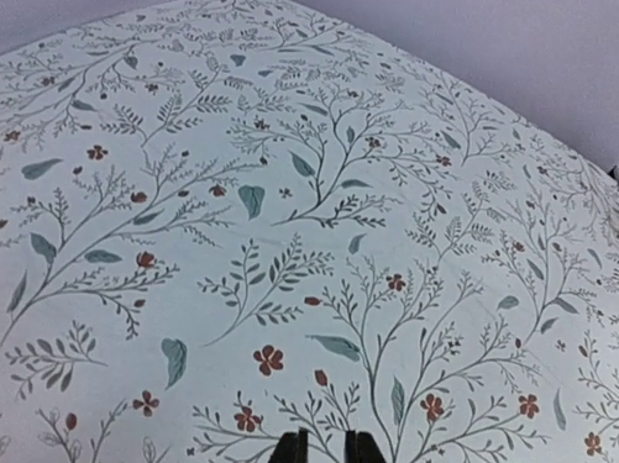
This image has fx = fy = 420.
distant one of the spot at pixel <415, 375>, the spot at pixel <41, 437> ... The spot at pixel <415, 375>.
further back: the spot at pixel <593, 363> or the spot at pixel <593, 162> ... The spot at pixel <593, 162>.
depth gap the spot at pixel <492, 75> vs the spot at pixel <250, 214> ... 33 centimeters.
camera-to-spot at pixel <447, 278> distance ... 29 centimeters.
